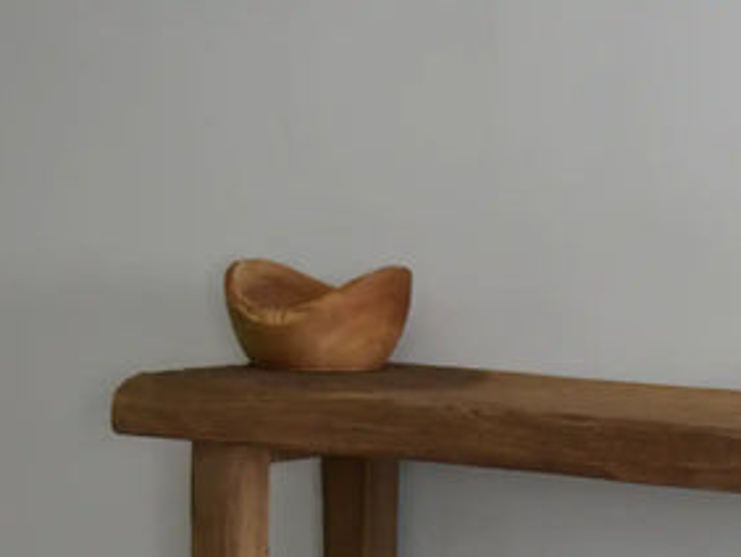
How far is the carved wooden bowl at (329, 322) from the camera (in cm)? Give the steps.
Endpoints: (225, 306), (409, 315)
True size ≈ 26.2 cm
Apparent size = √((409 − 225)² + (315 − 306)²) = 184 px
Focal length ≈ 4420 px
Depth = focal length × true size ÷ apparent size = 4420 × 26.2 ÷ 184 = 629.4 cm
